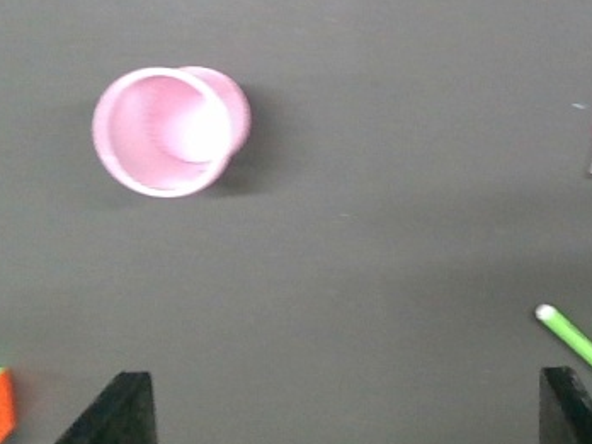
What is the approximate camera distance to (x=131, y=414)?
0.487ft

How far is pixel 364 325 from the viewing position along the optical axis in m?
0.59

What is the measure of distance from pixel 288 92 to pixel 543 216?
24.3 centimetres

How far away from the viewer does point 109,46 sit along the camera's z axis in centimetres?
54.8

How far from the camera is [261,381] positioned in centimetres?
61.5

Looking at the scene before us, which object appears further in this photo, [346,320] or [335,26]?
[346,320]

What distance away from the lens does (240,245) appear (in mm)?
582

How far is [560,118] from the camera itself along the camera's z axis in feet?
1.73

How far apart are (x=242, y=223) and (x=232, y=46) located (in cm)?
14.9

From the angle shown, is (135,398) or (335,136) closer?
(135,398)

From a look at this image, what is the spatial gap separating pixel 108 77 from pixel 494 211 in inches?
13.41

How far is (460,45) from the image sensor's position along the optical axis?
1.704ft

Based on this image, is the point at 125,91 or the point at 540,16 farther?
the point at 540,16

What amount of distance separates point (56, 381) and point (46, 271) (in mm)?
103

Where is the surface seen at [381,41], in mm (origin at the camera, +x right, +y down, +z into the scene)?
(70, -147, 525)

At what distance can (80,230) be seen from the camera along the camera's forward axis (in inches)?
23.29

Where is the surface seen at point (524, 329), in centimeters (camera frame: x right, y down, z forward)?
(20.5, 9.7, 57.9)

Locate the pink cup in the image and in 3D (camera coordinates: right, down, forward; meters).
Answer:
(169,130), at (-0.102, -0.076, 0.555)
